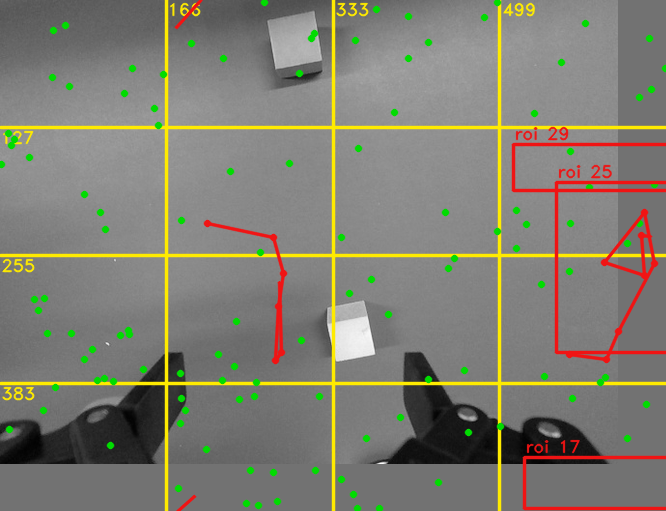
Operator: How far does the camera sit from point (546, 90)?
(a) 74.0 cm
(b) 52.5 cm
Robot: (b)
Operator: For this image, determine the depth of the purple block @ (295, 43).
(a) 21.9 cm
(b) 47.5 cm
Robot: (b)
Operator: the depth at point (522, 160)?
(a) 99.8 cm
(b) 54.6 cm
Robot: (b)
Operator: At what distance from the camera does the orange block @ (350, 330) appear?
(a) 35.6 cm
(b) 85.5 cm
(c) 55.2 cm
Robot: (c)
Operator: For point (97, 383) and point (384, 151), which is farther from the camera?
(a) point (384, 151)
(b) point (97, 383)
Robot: (b)
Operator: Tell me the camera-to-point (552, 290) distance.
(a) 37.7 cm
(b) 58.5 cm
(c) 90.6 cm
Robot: (b)
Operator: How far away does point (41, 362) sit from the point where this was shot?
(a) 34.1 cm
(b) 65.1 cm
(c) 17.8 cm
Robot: (b)
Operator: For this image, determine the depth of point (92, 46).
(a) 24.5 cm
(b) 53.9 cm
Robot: (b)
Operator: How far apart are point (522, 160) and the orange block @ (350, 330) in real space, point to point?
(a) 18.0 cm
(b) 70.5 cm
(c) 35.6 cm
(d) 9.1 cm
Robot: (c)
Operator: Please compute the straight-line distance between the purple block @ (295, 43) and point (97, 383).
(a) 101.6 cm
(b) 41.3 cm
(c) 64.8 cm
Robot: (c)
